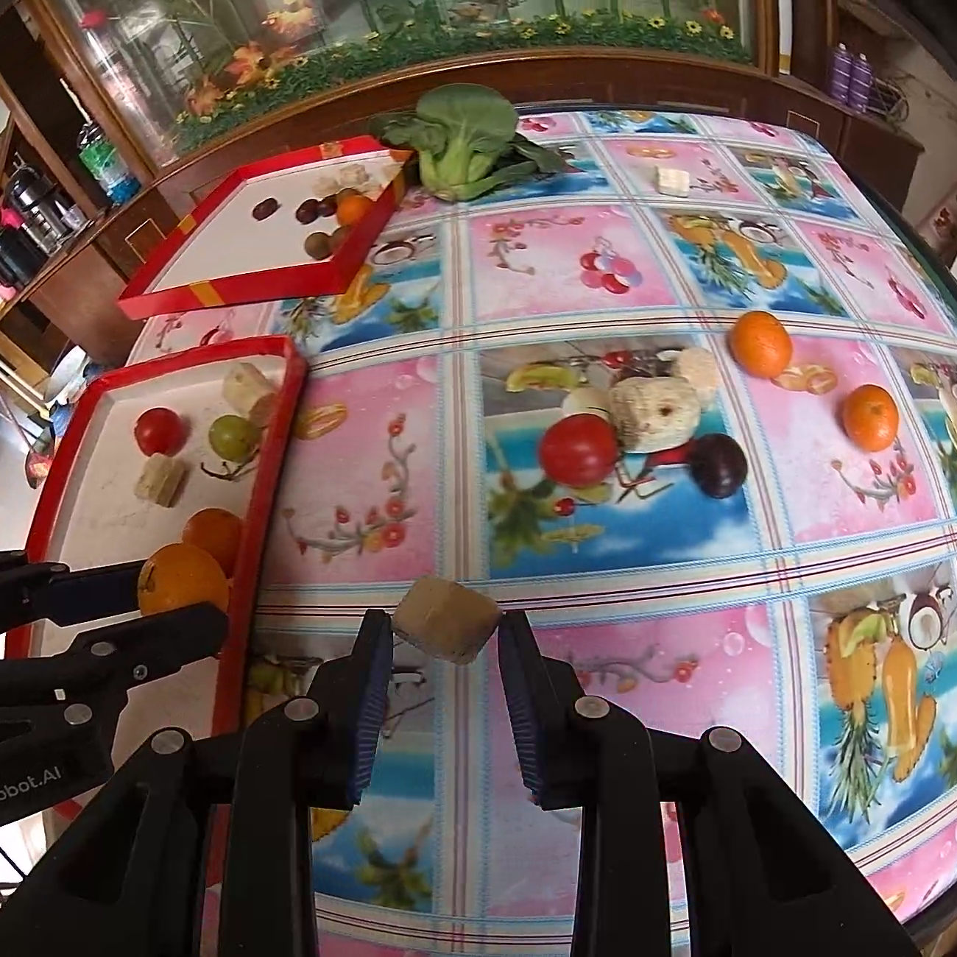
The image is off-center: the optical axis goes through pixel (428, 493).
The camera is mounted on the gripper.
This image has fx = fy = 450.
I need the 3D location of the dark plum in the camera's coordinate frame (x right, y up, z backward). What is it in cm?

(11.5, 1.8, -16.5)

